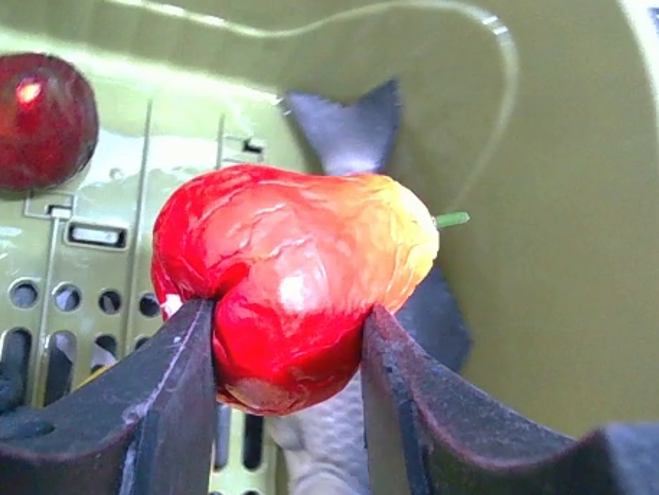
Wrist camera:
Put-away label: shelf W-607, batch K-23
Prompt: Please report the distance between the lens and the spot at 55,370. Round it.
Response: 0.23 meters

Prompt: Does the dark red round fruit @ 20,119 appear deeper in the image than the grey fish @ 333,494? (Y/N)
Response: N

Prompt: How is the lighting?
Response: It is bright, with glare on the shiny surfaces.

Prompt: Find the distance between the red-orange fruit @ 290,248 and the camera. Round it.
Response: 0.13 meters

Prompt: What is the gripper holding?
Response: A red and yellow fruit-like object

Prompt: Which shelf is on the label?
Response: The label says shelf W-607.

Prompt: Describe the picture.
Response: A gripper holds a shiny red and yellow fruit-like object above a green plastic basin containing a grey fish and a dark red round fruit.

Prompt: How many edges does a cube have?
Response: A cube has 12 edges.

